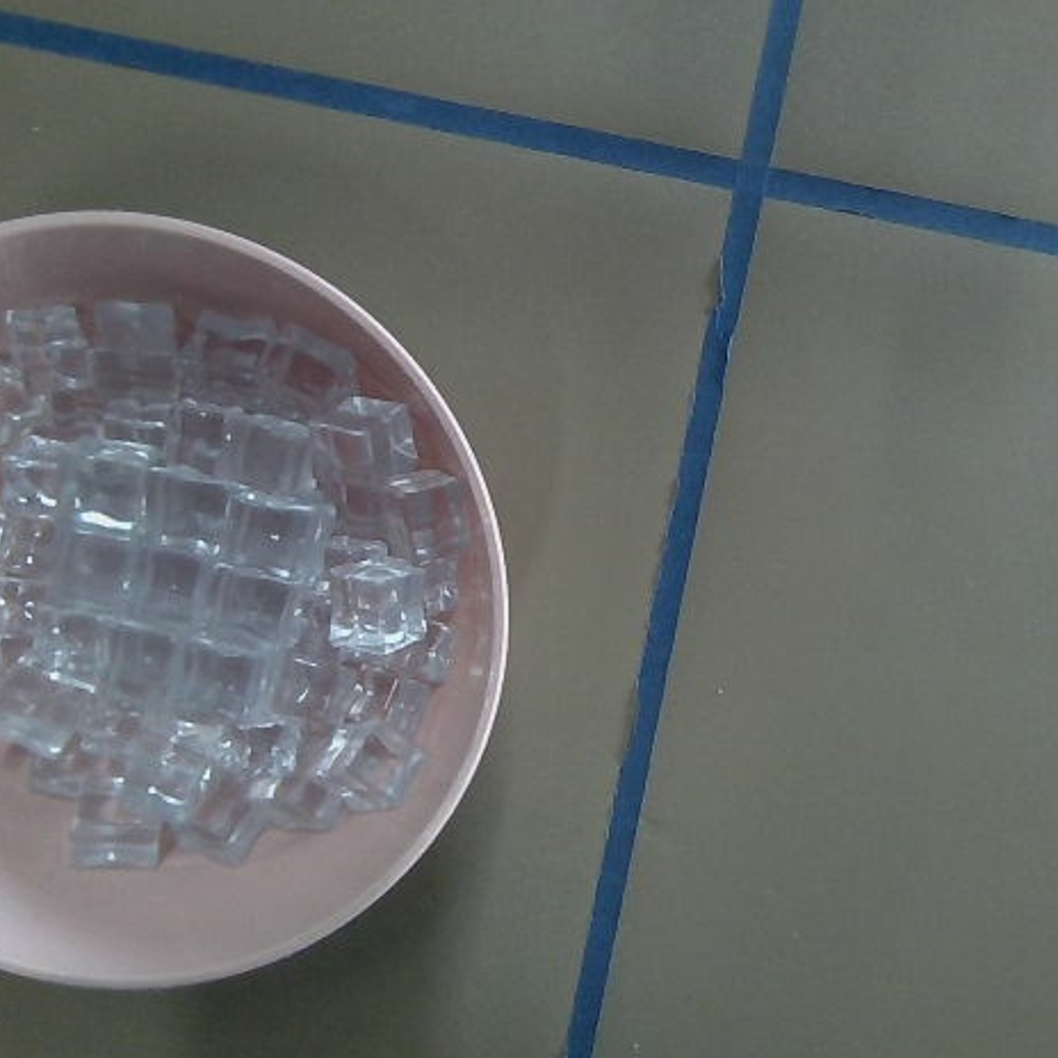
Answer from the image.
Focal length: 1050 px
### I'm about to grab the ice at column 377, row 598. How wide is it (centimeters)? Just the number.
2.7

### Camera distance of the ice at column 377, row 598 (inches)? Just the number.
12.5

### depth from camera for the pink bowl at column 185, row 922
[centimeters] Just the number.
30.6

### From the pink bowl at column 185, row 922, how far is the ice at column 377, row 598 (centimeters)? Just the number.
10.8

